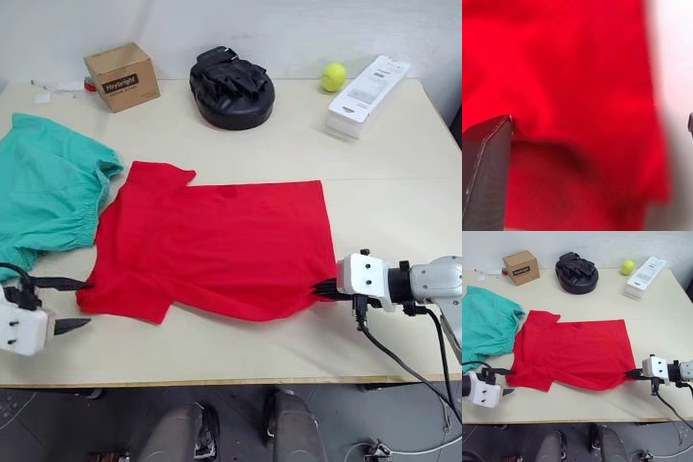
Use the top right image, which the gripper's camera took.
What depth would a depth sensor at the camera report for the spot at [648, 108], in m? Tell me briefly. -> That's 0.116 m.
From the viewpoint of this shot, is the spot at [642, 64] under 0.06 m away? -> no
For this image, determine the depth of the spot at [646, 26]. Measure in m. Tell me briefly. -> About 0.121 m.
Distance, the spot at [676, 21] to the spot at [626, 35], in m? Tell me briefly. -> That's roughly 0.015 m.
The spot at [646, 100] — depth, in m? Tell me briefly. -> The spot at [646, 100] sits about 0.117 m away.
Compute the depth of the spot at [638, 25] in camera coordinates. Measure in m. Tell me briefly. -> Somewhere near 0.121 m.
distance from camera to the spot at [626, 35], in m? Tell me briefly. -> About 0.120 m from the camera.
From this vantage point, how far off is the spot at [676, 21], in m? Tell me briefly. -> Somewhere near 0.116 m.
